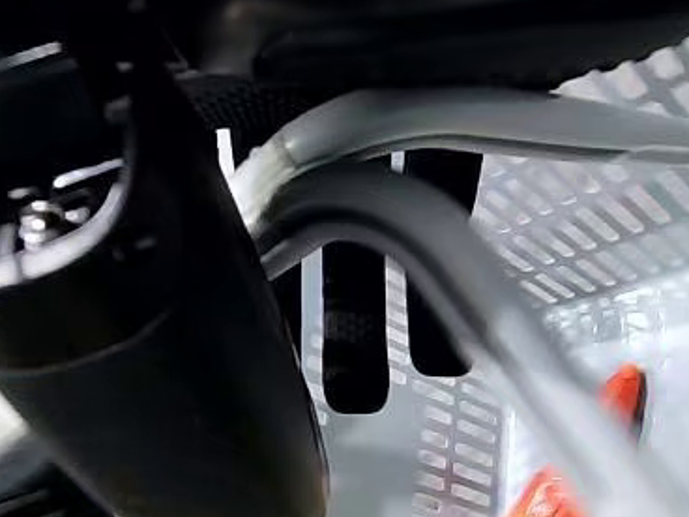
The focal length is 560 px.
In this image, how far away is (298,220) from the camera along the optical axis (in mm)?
88

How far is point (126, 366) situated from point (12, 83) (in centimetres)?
2.9

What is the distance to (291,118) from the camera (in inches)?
3.26

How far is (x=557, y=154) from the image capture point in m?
0.10

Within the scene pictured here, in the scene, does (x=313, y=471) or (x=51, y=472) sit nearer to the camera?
(x=313, y=471)

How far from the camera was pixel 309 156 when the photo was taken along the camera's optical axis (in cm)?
8.4

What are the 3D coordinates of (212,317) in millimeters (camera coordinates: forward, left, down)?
(60, 14, 6)

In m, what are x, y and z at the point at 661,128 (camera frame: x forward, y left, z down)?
(0.132, -0.069, -0.028)

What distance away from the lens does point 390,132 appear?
0.08 meters

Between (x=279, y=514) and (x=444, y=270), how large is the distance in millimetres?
45

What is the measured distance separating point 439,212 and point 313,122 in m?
0.02

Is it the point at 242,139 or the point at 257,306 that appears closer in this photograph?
the point at 257,306

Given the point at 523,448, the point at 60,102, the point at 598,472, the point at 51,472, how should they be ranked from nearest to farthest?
the point at 60,102 < the point at 598,472 < the point at 51,472 < the point at 523,448

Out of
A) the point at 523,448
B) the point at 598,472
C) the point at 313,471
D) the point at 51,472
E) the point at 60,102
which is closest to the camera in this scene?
the point at 60,102

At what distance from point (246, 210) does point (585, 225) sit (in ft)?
0.93

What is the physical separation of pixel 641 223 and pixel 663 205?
1.7cm

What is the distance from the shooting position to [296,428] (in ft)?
0.24

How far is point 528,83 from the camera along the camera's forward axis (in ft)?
0.26

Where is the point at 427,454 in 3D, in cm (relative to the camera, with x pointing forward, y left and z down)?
(36.2, -5.4, 12.7)

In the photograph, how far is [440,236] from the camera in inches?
3.56

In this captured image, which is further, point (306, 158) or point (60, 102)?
point (306, 158)

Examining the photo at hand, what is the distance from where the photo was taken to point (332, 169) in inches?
3.40

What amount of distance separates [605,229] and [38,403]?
32.7cm
